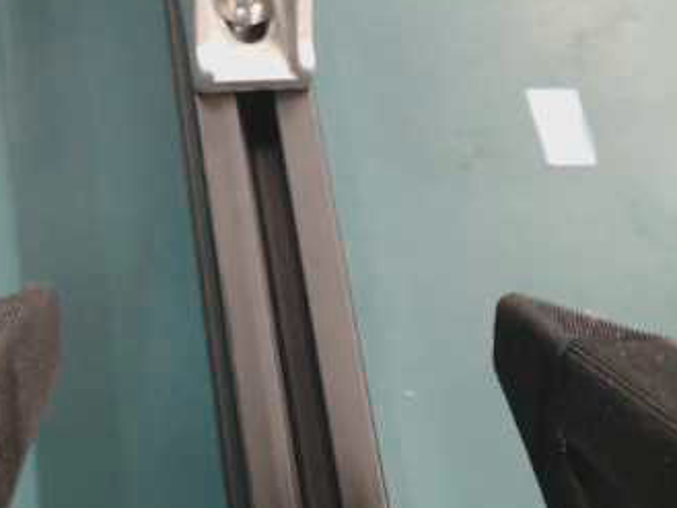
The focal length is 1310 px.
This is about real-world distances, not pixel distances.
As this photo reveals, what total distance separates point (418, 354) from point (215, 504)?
1.81 inches

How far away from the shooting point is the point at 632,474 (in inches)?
4.69

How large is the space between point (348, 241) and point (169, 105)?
0.042 meters

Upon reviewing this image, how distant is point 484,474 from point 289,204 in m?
0.060

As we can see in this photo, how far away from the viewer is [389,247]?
241mm

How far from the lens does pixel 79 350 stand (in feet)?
0.715

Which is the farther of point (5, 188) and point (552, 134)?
point (552, 134)

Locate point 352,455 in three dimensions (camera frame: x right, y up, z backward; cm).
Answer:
(0.2, -2.8, -18.1)

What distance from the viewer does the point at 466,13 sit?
270 millimetres

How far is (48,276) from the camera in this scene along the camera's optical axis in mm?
223

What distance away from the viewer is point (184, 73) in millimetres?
213

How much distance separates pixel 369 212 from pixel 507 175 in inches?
1.15

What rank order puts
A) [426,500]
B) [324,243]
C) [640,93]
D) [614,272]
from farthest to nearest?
[640,93]
[614,272]
[426,500]
[324,243]

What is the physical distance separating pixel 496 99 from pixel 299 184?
0.073m

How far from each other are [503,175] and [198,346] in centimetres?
7.0

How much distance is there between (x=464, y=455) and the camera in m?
0.224

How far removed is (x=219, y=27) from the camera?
20.6cm

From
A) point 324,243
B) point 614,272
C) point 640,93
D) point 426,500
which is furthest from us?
point 640,93

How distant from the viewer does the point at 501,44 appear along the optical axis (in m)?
0.268

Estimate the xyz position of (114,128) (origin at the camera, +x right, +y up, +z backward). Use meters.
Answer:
(-0.041, 0.023, -0.240)

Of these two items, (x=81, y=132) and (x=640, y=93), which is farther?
(x=640, y=93)

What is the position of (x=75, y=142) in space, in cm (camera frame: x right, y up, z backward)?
(-4.8, 2.0, -23.7)
